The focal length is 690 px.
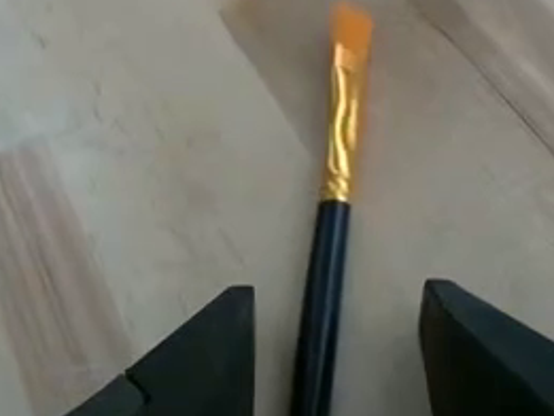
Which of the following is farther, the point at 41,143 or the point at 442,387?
the point at 41,143

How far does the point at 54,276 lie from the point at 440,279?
69mm

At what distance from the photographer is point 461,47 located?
0.454 feet

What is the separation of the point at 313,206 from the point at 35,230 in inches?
2.07

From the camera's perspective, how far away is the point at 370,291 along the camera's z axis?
0.385 feet

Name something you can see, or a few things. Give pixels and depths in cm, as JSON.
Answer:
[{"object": "dark-handled paintbrush", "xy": [325, 279], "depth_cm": 11.7}]

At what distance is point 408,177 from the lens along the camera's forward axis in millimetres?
126

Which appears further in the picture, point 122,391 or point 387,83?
point 387,83

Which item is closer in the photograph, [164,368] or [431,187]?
[164,368]

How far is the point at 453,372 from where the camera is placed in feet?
0.302

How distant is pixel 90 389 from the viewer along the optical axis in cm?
11.6

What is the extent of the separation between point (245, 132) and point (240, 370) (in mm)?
59

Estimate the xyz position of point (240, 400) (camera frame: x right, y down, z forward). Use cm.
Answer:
(-0.4, 2.4, 8.7)

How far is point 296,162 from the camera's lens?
131 mm

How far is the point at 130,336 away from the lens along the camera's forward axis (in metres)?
0.119

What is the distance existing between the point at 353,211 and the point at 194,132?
0.118 ft

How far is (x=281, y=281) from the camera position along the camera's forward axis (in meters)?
0.120

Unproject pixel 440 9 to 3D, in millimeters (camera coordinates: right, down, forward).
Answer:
(34, -41, 144)
